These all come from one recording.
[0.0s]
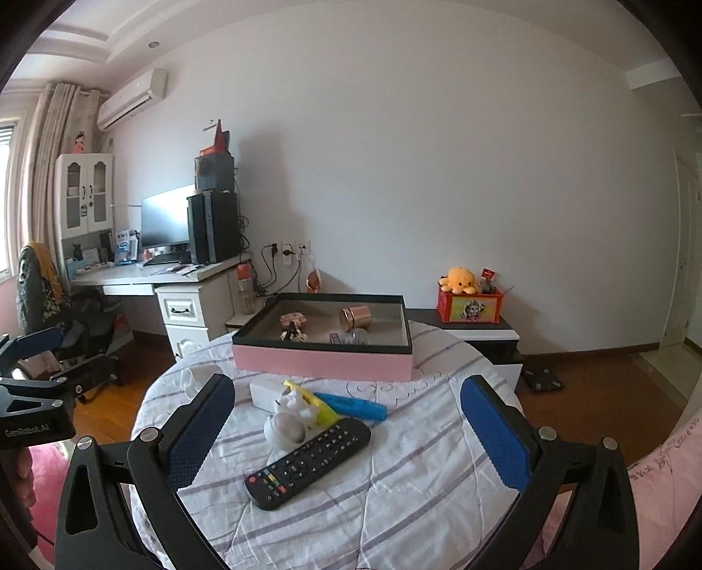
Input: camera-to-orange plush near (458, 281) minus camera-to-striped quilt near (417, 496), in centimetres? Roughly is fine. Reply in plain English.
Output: By about 104 centimetres.
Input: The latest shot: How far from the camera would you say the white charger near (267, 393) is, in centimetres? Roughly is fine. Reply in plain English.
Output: 31 centimetres.
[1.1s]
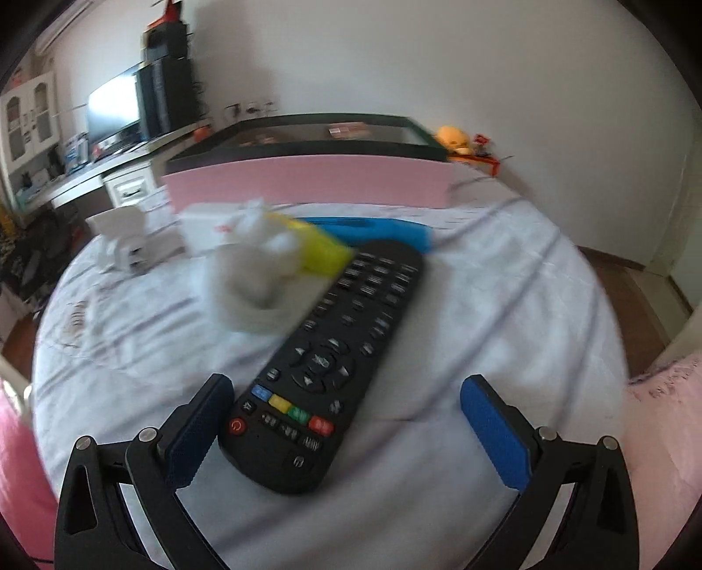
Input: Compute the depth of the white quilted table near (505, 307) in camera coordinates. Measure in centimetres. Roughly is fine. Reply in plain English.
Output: Estimated at 13 centimetres.
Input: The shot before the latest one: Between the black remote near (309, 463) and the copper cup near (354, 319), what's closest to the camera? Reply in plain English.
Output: The black remote is closest.
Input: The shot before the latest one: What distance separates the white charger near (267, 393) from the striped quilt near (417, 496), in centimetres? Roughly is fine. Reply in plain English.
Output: That's roughly 21 centimetres.
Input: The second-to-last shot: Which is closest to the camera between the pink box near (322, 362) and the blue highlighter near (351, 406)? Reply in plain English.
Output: The blue highlighter is nearer the lens.
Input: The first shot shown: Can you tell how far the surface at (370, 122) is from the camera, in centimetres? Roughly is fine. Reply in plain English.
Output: The depth is 122 centimetres.
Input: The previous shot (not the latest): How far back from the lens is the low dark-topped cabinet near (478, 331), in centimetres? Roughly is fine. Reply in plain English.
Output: Around 118 centimetres.
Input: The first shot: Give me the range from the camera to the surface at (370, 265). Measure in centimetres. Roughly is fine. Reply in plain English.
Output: Close to 145 centimetres.
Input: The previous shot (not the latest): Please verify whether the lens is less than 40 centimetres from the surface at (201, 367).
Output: yep
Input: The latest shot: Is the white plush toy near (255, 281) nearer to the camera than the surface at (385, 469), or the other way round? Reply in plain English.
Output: The surface at (385, 469) is closer to the camera.
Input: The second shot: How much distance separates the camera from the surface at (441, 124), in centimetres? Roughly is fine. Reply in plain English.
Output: That's 104 centimetres.
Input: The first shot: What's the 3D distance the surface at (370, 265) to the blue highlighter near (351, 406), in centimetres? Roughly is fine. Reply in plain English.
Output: I get 119 centimetres.
